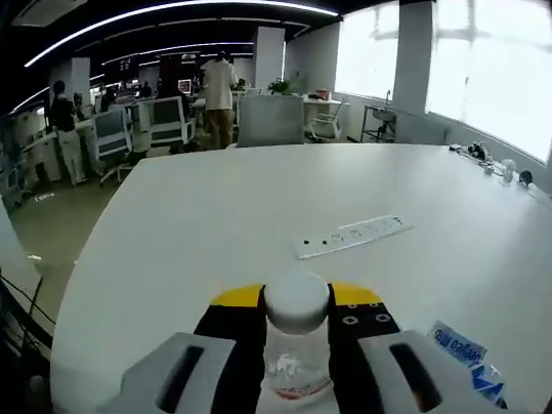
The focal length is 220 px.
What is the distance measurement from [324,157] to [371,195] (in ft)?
0.96

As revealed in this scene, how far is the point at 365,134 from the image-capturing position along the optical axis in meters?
3.16

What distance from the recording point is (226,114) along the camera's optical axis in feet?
7.71

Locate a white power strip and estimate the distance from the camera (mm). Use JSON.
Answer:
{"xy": [351, 236], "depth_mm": 402}

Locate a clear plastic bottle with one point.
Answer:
(296, 364)

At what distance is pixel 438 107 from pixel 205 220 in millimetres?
2852

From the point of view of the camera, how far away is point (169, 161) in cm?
72.8

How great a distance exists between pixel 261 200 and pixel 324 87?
4764 mm

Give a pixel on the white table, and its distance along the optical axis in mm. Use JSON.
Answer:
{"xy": [218, 212], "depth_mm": 464}

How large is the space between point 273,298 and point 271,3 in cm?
446.6

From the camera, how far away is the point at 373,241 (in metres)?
0.39

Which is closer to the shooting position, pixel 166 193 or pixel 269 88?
pixel 166 193

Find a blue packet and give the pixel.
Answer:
(464, 348)

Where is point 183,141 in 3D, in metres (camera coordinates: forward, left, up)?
(2.182, 1.043, 0.699)

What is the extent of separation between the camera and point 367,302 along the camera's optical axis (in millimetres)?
85

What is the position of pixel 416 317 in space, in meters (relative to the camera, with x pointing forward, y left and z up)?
(0.237, -0.198, -0.168)

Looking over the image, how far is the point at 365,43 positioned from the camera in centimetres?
277.4

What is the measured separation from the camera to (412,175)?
0.66 meters

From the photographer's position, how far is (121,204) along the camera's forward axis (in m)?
0.47

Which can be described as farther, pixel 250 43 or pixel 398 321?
pixel 250 43

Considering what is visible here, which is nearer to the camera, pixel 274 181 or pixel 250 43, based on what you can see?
pixel 274 181
